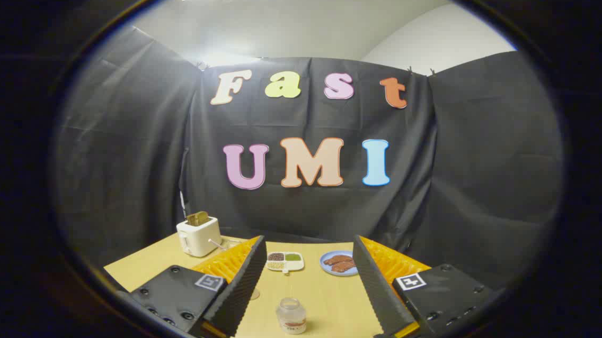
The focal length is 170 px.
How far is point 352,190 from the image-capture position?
0.947m

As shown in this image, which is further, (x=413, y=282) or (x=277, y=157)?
(x=277, y=157)

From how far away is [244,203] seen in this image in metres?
1.057

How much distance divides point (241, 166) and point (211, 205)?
411 millimetres

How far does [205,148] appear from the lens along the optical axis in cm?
111.1

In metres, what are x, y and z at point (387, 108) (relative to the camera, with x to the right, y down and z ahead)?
(0.530, -0.445, 0.931)

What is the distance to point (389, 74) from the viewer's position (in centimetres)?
92.7

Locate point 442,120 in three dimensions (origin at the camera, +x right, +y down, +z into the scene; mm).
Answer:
(872, -364, 780)

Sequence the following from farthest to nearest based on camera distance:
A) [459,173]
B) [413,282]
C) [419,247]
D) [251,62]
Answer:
[251,62] > [419,247] > [459,173] > [413,282]

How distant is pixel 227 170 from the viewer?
42.67 inches

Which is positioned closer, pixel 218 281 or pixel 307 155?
pixel 218 281

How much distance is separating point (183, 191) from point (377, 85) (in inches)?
64.85

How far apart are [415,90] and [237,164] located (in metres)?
1.326

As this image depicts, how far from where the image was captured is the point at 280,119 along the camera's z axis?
3.388ft

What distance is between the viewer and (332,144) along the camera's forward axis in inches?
38.36

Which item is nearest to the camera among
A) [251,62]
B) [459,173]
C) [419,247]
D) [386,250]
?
[386,250]

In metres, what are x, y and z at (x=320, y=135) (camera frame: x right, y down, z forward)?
(0.114, -0.227, 0.990)

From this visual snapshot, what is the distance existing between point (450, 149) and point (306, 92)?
0.975 meters

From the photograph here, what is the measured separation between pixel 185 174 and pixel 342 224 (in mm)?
1199

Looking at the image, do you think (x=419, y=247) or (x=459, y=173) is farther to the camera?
(x=419, y=247)

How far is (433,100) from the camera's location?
2.761ft

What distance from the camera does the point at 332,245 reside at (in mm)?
769

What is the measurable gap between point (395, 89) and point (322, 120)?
575 millimetres
